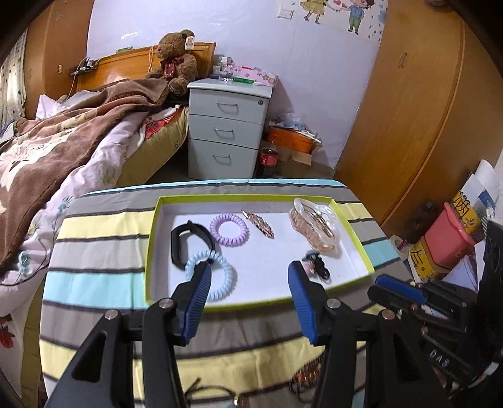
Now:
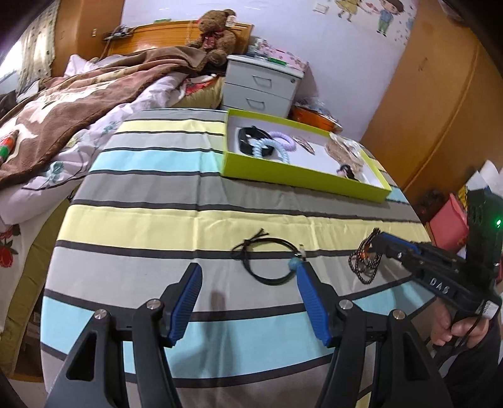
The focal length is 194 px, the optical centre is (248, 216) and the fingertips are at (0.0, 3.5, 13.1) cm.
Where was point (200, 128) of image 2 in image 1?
[133, 227]
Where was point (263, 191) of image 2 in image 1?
[200, 326]
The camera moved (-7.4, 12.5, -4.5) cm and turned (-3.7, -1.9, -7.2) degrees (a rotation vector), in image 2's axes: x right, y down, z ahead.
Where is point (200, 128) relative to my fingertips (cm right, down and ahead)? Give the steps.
Same point in image 1: (133, 227)
Lens distortion: too large to triangulate
Depth by eye ~ 28.9 cm
Right of the camera ~ -7.9 cm
Down from the camera ~ -14.5 cm
Offset = (right, down, depth) - fingertips = (-7.9, -14.5, 28.9) - (0.0, 3.5, 13.1) = (-7.9, -18.0, 15.8) cm
Is that point where the fingertips would close? no
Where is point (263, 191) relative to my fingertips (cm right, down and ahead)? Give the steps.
Same point in image 1: (200, 326)
Lens distortion: too large to triangulate
Depth by eye ~ 22.4 cm
Right of the camera = (x - centre x) * depth / focal length = (263 - 248) * 22.4 / 194 = 1.7 cm
Down from the camera = (y - centre y) * depth / focal length = (191 - 216) * 22.4 / 194 = -2.9 cm
Offset = (right, down, depth) - fingertips = (1.7, -2.9, 22.4) - (0.0, 3.5, 13.1) = (1.7, -6.4, 9.3) cm
Is that point where the fingertips would close? no
